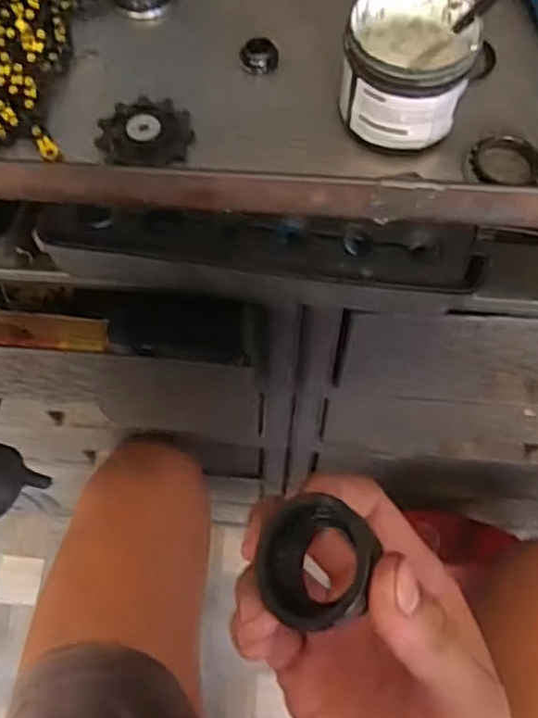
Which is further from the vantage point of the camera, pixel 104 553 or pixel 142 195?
pixel 104 553

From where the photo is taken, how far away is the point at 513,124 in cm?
31.7

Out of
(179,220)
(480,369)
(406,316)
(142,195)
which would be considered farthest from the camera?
(480,369)

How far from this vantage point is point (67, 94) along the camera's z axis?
321 mm

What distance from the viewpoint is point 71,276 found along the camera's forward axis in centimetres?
41.2

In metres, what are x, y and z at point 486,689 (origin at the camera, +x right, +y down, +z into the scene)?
(0.071, 0.108, 0.242)

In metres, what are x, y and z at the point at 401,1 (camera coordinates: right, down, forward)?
(0.056, -0.151, 0.289)

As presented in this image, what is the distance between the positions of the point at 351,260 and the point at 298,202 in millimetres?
88

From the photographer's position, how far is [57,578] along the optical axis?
1.988 feet

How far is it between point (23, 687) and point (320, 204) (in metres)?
0.46

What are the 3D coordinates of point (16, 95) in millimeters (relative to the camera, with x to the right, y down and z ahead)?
(-117, -122, 314)

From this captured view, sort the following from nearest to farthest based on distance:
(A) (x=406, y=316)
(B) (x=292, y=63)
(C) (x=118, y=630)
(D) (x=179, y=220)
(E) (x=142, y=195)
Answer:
(E) (x=142, y=195), (B) (x=292, y=63), (D) (x=179, y=220), (A) (x=406, y=316), (C) (x=118, y=630)

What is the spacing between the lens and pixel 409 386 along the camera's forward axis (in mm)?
553

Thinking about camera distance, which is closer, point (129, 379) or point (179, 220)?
point (179, 220)

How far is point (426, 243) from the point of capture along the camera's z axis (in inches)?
14.99

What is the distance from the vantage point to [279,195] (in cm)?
29.5

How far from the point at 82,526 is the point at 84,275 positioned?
294 millimetres

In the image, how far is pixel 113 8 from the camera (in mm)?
346

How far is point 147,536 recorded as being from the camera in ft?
1.98

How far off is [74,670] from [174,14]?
453 millimetres

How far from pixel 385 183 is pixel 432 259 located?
0.10 m

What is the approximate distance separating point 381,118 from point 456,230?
4.20 inches

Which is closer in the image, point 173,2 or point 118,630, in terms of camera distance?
point 173,2
